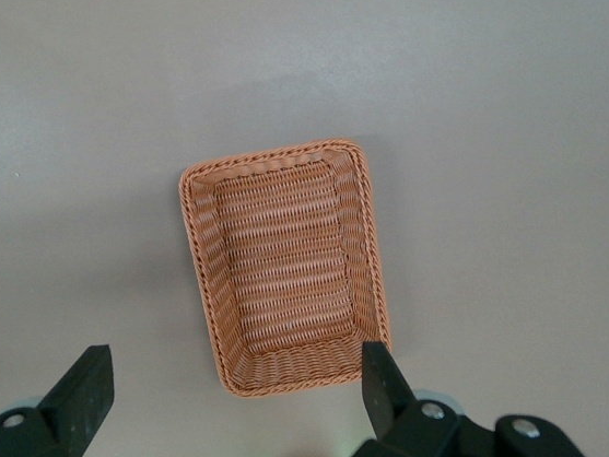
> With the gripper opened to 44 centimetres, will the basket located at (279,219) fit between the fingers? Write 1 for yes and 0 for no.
1
